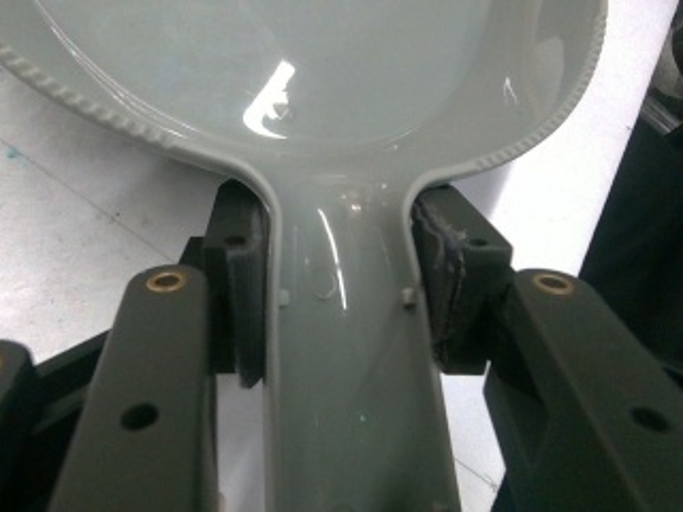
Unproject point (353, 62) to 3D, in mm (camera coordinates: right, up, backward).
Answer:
(3, 53, -128)

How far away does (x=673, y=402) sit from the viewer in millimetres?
56

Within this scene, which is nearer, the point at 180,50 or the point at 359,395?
the point at 359,395

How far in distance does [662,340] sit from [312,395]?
0.250 metres

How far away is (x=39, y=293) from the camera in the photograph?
10.3cm

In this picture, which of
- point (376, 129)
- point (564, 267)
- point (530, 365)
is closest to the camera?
point (530, 365)

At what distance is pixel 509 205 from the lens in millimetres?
160

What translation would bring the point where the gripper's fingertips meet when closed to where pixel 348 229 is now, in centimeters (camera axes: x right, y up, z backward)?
(0.6, 0.1, 1.4)

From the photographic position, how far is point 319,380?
7.9 cm

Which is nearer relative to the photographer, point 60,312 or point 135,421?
point 135,421

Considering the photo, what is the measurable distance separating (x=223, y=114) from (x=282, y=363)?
64mm

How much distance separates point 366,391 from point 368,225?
0.109ft

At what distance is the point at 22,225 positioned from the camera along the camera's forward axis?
10.6cm

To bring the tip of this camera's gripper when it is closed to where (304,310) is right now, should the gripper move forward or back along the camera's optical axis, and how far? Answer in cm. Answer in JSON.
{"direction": "back", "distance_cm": 2.3}

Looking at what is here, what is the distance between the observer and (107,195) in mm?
115

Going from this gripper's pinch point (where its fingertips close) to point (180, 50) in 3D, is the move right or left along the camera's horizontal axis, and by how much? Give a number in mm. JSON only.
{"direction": "left", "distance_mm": 35}

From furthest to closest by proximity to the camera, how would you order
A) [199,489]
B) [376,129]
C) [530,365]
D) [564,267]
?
[564,267] → [376,129] → [530,365] → [199,489]

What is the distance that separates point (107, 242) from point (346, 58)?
0.263ft

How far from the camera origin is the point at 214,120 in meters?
0.109

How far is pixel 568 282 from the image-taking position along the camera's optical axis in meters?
0.079

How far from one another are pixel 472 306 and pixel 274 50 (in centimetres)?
8.4

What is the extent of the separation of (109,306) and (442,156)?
0.088 metres

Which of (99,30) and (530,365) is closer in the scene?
(530,365)

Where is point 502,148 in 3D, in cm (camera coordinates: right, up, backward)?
(3.7, 2.5, -11.1)

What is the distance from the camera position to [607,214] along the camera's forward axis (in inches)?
12.47

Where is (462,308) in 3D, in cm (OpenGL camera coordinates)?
(2.0, -0.9, -8.0)

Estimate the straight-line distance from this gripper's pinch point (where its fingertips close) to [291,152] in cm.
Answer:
2.2
